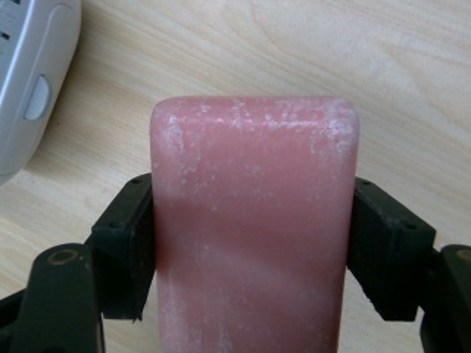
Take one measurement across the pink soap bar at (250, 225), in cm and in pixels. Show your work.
Actual size ~ 4.6 cm
Edges: (156, 225), (348, 225)
Size in the image = 348 - 156 = 192 px
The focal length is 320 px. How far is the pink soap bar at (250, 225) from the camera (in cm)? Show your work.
Distance = focal length * actual size / size in the image = 320 * 4.6 / 192 = 7.7 cm
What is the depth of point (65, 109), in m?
0.18
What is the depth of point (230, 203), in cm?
7.4
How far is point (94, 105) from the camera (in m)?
0.18
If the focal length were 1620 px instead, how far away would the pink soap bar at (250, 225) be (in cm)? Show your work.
Distance = focal length * actual size / size in the image = 1620 * 4.6 / 192 = 38.8 cm
